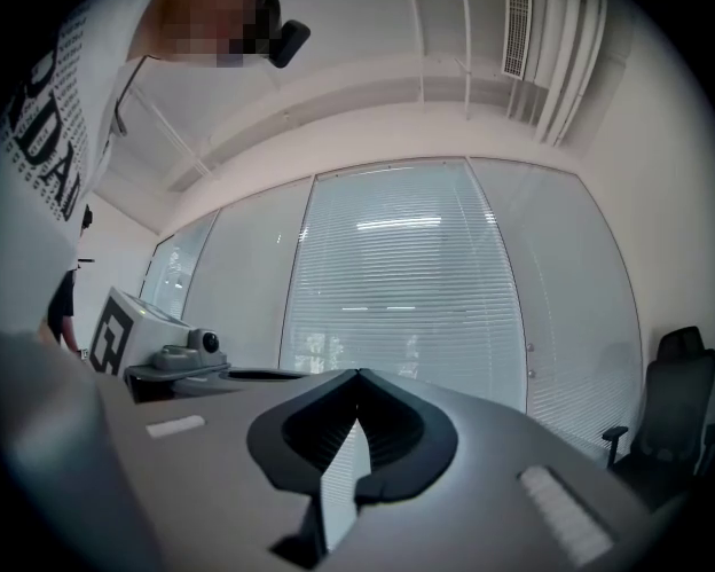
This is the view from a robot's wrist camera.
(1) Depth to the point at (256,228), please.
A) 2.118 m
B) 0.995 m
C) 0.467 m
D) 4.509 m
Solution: B
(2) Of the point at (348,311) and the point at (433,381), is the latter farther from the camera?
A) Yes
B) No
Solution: B
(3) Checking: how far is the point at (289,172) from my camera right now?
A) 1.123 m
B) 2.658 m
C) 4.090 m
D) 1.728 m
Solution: A
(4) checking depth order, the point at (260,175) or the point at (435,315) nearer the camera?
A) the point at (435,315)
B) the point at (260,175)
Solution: A
